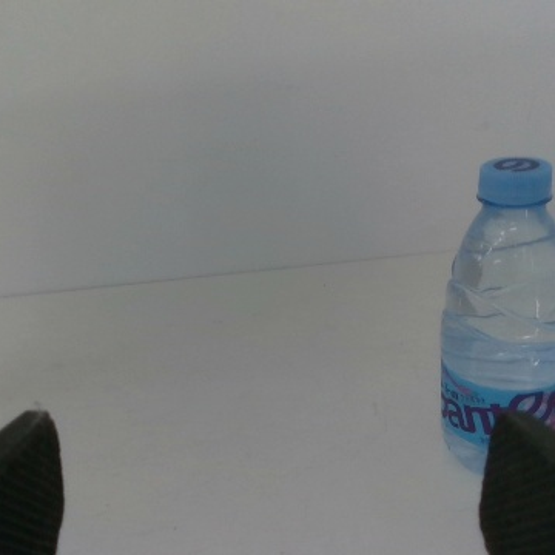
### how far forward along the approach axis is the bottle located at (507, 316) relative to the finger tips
Around 21.1 cm to go.

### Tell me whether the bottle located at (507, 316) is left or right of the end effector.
Right, I think.

